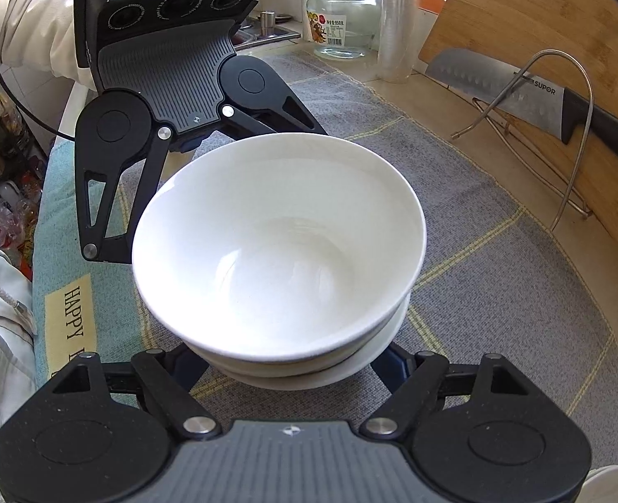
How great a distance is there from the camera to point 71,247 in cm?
21.7

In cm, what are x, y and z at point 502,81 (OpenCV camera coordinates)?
(18.6, -16.3, 21.8)

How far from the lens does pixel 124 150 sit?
0.12 metres

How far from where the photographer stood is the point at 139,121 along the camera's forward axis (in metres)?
0.13

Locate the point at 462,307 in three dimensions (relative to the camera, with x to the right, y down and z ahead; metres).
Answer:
(0.102, 0.036, 0.184)

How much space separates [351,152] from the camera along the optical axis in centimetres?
12.7

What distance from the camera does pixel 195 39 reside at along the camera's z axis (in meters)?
0.14

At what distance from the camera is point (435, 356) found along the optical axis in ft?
0.30

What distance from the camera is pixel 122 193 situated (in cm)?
24.6

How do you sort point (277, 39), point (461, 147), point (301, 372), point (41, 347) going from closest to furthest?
1. point (301, 372)
2. point (41, 347)
3. point (461, 147)
4. point (277, 39)

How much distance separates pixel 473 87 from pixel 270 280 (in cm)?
28.6

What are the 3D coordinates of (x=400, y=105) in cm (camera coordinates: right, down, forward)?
(11.1, -17.4, 32.8)

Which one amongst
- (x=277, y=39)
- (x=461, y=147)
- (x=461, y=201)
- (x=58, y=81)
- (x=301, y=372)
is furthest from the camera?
(x=58, y=81)

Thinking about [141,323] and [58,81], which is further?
[58,81]

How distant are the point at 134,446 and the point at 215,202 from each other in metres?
0.11

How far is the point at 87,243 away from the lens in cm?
11.6

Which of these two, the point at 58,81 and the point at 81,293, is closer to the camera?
the point at 81,293

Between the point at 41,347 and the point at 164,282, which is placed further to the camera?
the point at 41,347

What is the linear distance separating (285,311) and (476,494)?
10.4 centimetres

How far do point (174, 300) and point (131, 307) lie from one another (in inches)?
4.67

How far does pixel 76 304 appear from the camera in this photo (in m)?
0.18

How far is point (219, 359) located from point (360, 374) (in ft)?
0.34

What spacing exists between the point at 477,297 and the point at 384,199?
0.392ft
